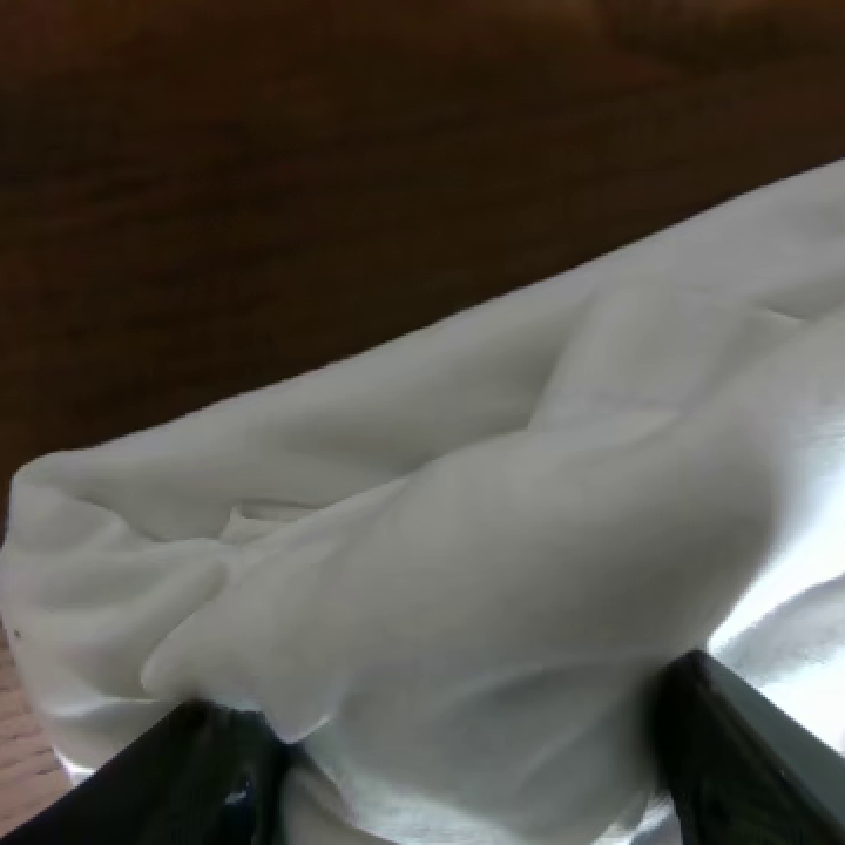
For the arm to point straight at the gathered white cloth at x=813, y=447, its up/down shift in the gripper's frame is 3.1 cm up.
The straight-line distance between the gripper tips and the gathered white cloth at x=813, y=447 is 5.2 cm.
